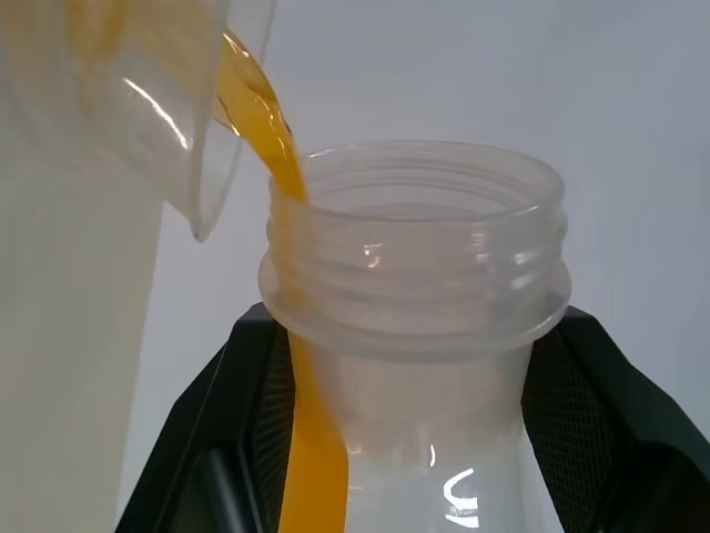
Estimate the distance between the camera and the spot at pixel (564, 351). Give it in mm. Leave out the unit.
72
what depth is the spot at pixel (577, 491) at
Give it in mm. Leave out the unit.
67
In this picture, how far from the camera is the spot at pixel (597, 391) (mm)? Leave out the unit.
64
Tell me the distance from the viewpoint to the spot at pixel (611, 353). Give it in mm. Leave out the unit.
70
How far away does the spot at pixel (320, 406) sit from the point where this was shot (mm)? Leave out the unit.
82
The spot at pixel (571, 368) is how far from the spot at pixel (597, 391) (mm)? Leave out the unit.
6
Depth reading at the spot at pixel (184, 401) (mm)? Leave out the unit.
64
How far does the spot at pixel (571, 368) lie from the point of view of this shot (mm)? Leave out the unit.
69
